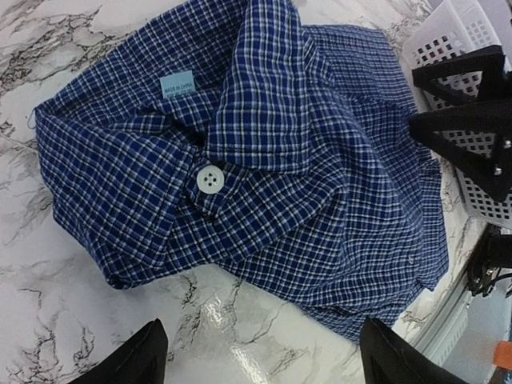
The side offset from the fingertips to the dark blue checked shirt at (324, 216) works out to 0.03 m to the right.
In the wrist camera view, aligning the jaws with the pale blue label takes a move of 0.05 m to the left and 0.09 m up.
Looking down the gripper's axis, the fingertips are behind the dark blue checked shirt by 0.05 m.
To face the dark blue checked shirt head-on, the arm should shift in its camera frame up.
Moving straight along its axis, the tool tip reaches the level of the pale blue label after 0.09 m.
